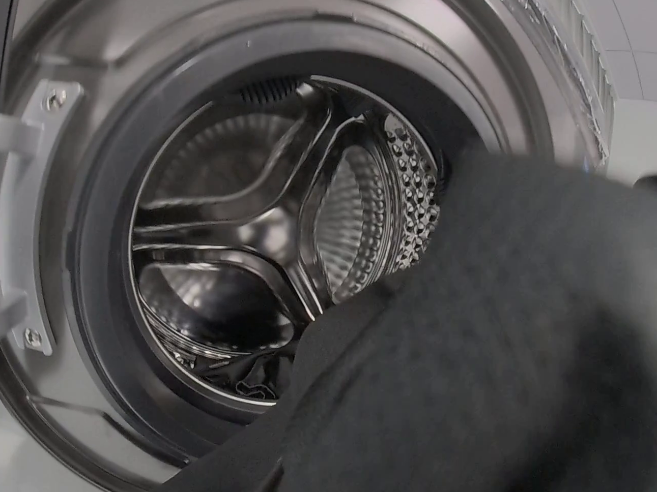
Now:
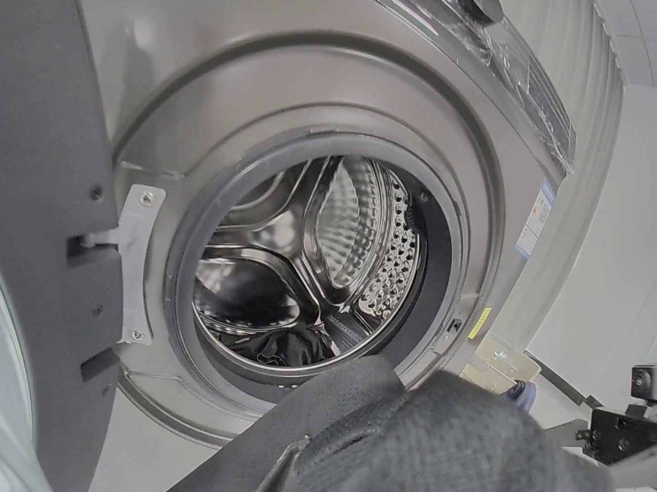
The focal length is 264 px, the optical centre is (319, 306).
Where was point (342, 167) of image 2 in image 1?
[344, 160]
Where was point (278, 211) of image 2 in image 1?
[269, 205]
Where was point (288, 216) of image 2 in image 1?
[282, 214]
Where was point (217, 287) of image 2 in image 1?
[196, 303]
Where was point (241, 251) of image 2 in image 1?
[226, 253]
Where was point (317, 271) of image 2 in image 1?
[316, 284]
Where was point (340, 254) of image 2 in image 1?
[342, 267]
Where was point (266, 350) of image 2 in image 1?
[250, 377]
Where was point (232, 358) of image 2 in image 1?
[195, 385]
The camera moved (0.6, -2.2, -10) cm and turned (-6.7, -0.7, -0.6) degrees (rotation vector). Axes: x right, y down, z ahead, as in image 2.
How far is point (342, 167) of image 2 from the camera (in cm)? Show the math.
In image 1: (344, 160)
Lens distortion: too large to triangulate
Depth by eye ~ 47.8 cm
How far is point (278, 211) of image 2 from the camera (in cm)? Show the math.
In image 1: (269, 205)
Lens distortion: small
Without the rotation = (269, 205) rotated by (6.7, 0.7, 0.6) degrees = (271, 168)
Disparity in y = 168 - 211 = -43 px
Pixels from centre = 168 - 306 = -138 px
Depth = (focal length * move down - pixels from centre * move ahead) / disparity = (264 * (-2.2) - (-138) * (-10)) / (-43) = (-580.8 - 1380) / (-43) = -1960.8 / (-43) = 45.6 cm
